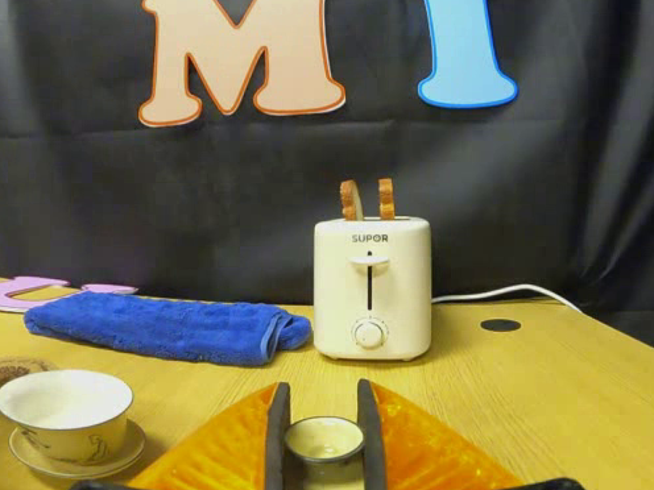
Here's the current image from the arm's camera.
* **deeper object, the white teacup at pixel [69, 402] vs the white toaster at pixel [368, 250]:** white toaster
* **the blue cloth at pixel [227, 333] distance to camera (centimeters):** 46.7
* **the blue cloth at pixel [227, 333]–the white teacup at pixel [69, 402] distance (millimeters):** 264
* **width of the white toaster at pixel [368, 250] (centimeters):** 12.8
